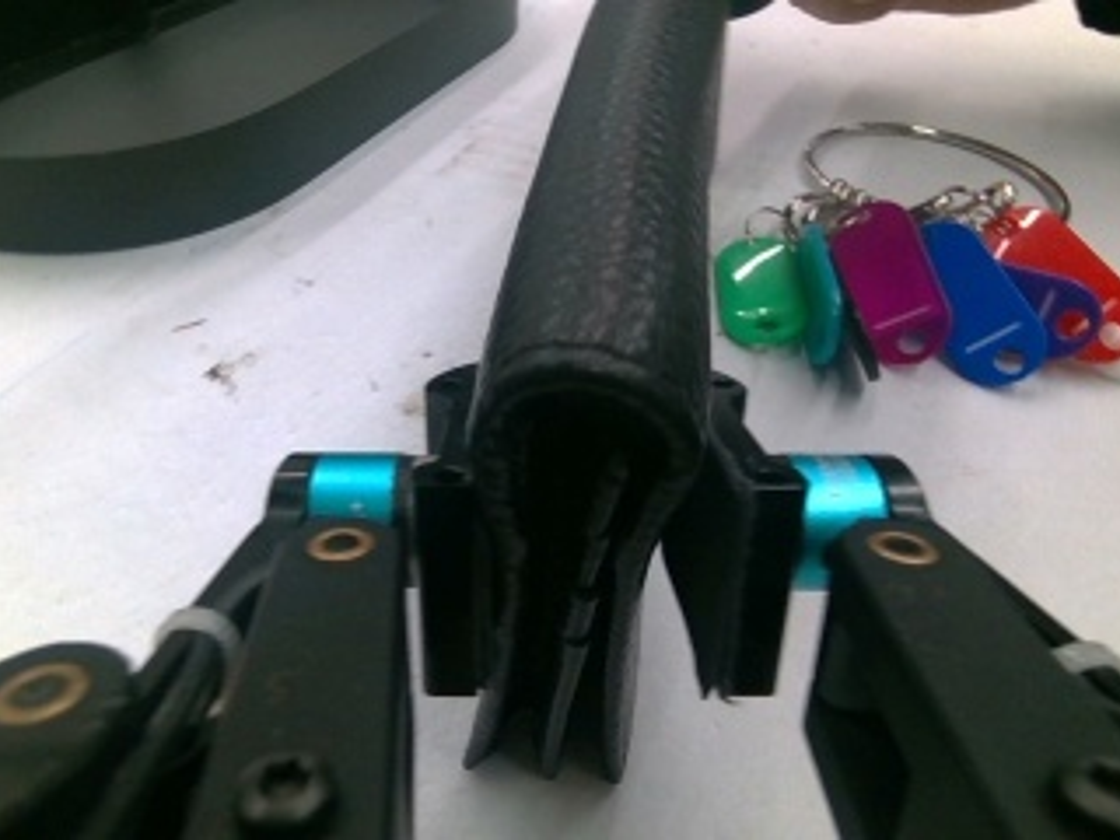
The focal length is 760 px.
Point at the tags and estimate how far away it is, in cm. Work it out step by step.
Location: (929, 288)
Edge pixels: (861, 205), (920, 362)
Size in pixels = √((920 − 861)² + (362 − 205)²) = 168 px
Actual size ≈ 4.7 cm
Distance from the camera = focal length × actual size / size in pixels = 760 × 4.7 / 168 = 21.3 cm
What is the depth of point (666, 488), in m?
0.079
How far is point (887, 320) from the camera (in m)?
0.197
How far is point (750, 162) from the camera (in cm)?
27.6
